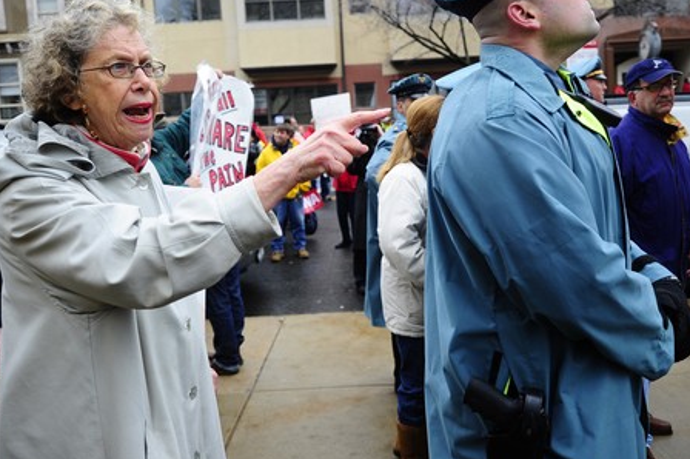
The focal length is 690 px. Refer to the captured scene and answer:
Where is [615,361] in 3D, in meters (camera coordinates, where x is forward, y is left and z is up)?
(1.62, -0.65, -0.31)

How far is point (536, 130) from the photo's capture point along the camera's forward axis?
1.63 m

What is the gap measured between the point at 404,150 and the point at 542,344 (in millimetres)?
2052

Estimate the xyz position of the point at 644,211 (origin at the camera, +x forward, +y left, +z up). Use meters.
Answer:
(3.57, -1.59, 0.09)

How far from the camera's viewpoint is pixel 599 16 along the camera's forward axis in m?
20.3

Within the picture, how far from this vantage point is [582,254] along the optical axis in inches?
60.9

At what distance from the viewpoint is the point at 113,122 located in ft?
6.12

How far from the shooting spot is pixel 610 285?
1554 millimetres

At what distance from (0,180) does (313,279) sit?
7076 mm

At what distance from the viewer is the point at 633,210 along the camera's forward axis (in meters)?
3.60

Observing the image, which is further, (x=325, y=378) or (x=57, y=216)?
(x=325, y=378)

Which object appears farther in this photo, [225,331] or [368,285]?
[225,331]

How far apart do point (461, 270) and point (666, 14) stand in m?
25.2

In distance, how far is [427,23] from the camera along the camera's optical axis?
2353 centimetres

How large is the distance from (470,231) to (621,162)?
227 centimetres

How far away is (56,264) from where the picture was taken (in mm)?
1584

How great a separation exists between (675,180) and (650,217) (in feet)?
0.82

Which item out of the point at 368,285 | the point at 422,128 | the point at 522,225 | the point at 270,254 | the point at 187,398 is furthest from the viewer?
the point at 270,254

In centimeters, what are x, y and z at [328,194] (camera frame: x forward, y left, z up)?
(1865, 43, 94)

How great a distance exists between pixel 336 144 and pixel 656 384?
3.99 meters

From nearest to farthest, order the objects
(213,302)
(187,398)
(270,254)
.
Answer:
(187,398) < (213,302) < (270,254)

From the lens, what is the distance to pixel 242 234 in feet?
4.95

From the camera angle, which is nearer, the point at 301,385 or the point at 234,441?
the point at 234,441
